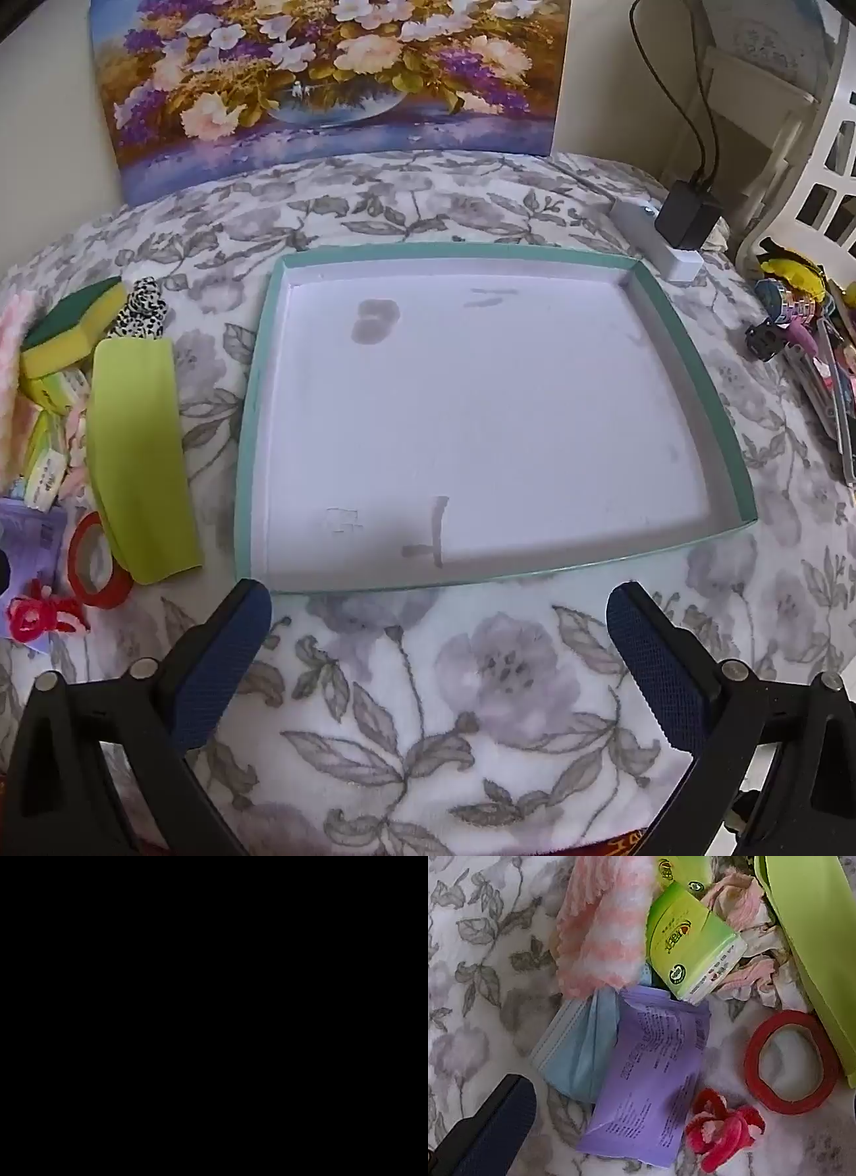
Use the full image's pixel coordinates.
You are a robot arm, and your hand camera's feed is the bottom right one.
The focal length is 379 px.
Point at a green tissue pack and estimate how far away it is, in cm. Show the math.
Position in the image: (692, 941)
Opposite edges: (657, 975), (713, 913)
Size in pixels = √((713 - 657)² + (975 - 913)²) = 84 px
Actual size ≈ 4.7 cm
Distance from the camera = focal length · actual size / size in pixels = 379 · 4.7 / 84 = 21.2 cm
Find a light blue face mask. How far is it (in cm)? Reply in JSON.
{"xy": [578, 1046], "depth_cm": 21.1}
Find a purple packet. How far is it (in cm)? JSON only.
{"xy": [652, 1083], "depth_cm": 18.0}
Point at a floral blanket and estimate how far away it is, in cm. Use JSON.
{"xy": [448, 929], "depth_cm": 30.1}
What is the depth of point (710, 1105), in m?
0.18
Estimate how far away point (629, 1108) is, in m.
0.17
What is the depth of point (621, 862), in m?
0.18
